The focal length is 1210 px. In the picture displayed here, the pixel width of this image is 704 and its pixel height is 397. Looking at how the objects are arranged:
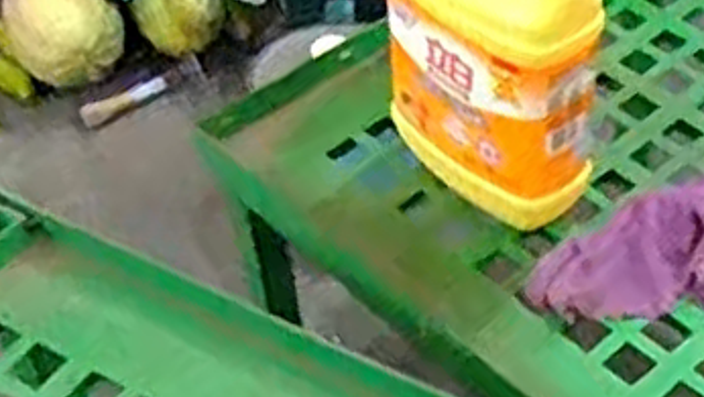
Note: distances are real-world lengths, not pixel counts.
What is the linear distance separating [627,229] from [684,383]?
10.6 centimetres

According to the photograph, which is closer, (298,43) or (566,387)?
(566,387)

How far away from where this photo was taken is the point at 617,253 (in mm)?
750

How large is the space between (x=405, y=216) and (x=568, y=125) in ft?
0.468

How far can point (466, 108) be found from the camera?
2.444ft

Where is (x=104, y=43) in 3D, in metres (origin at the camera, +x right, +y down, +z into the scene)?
(-0.277, -0.176, 1.398)

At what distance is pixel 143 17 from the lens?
1444 millimetres

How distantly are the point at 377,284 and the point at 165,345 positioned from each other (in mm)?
138

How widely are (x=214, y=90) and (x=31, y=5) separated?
22.6cm

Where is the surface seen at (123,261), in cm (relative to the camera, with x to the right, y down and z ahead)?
(-13.6, 3.7, 75.0)

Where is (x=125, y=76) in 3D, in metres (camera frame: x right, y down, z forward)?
(-0.265, -0.145, 1.457)

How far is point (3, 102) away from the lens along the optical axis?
1.438m

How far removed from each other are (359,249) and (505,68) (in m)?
0.158

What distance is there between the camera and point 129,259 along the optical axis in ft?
2.464

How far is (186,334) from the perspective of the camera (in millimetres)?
714

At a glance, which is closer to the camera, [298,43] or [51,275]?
[51,275]

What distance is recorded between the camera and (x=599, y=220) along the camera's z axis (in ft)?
2.526

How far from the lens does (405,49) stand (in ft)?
2.545

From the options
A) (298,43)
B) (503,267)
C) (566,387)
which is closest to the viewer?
(566,387)

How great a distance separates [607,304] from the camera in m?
0.742

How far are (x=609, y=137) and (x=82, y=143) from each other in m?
0.725

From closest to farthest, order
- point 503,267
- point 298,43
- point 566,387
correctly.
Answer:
point 566,387 → point 503,267 → point 298,43
